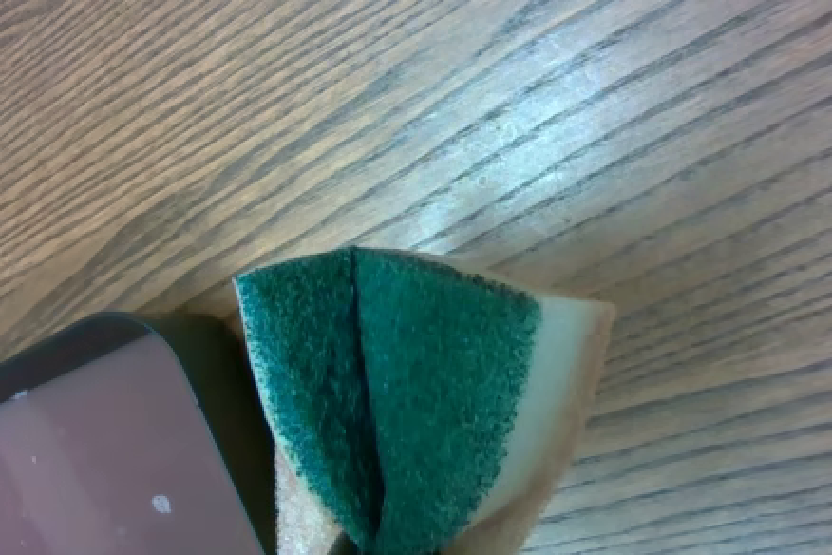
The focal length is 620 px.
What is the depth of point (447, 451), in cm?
8.5
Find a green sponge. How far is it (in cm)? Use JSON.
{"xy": [390, 339], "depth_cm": 8.6}
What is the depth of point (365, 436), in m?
0.083
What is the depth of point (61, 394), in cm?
24.6
